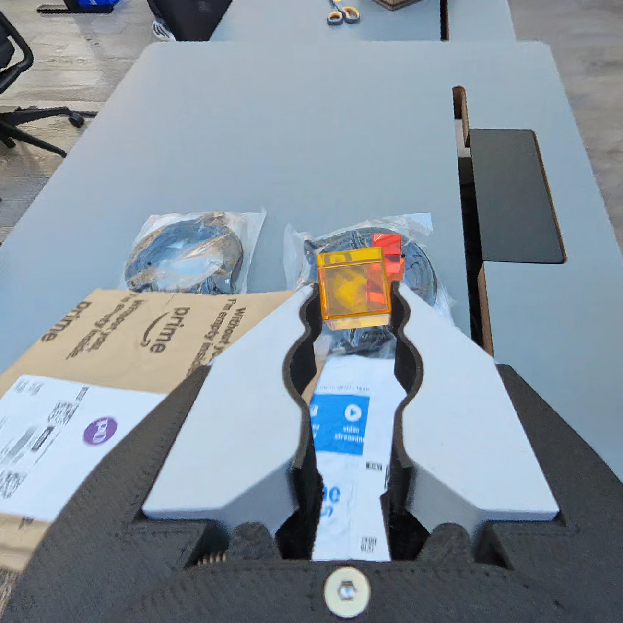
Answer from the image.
In terms of distance from the camera, by what margin does the spot at pixel (x=84, y=178) exceed the spot at pixel (x=603, y=491)?
A: 73.1 in
B: 21.4 in
C: 48.5 in
D: 32.2 in
=> B: 21.4 in
Estimate depth: the spot at pixel (x=611, y=382).
A: 13.0 in
B: 7.2 in
=> A: 13.0 in
Depth estimate for the spot at pixel (x=63, y=271), please.
A: 19.9 in
B: 79.8 in
C: 39.9 in
=> A: 19.9 in
So how far away from us is the spot at pixel (x=335, y=403) in this picture?
A: 3.2 in
B: 12.9 in
C: 6.5 in
=> B: 12.9 in
How far is the spot at pixel (x=331, y=321) located from the spot at pixel (x=335, y=403)?
A: 8.1 in
B: 32.8 in
C: 66.0 in
D: 16.3 in
=> A: 8.1 in
Estimate how far from the lens the spot at pixel (x=331, y=321) is.
A: 5.4 in
B: 9.4 in
=> A: 5.4 in
